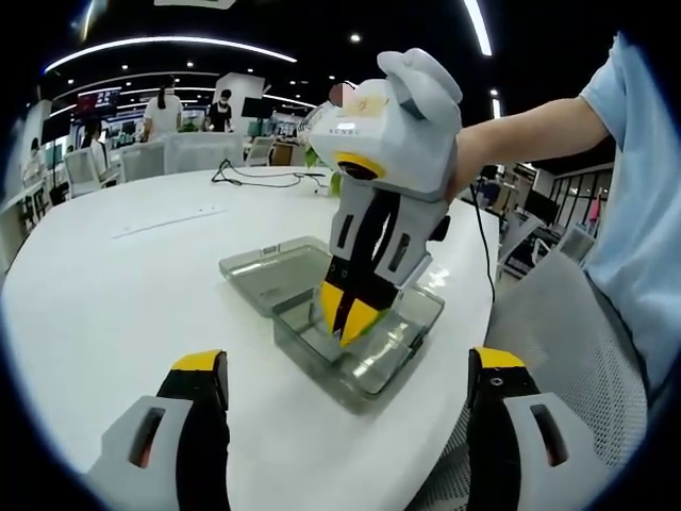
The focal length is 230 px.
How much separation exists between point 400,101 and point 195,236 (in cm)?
39.9

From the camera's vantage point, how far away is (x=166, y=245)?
0.976 feet

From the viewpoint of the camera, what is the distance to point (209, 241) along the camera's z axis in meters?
0.342

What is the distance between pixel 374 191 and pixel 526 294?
0.324m

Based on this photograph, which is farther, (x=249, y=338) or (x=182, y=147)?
(x=182, y=147)

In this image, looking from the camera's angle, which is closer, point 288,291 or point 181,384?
point 181,384

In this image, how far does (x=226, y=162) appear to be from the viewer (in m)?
0.671

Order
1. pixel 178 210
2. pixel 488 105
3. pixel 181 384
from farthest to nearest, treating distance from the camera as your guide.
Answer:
pixel 488 105, pixel 178 210, pixel 181 384

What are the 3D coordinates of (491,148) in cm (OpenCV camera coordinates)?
(12.7, -9.3, 15.2)

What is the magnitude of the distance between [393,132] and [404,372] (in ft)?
0.701

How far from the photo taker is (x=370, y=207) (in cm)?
16.0

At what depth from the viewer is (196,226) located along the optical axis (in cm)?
38.0

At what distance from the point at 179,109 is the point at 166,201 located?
1851mm

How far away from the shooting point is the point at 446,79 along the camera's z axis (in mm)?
72

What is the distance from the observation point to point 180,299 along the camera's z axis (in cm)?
21.3

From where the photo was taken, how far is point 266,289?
233mm

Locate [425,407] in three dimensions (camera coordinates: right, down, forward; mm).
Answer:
(74, 144, 166)

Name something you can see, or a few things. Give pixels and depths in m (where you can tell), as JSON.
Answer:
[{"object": "box", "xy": [363, 385]}, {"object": "lid", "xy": [265, 259], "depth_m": 0.289}]
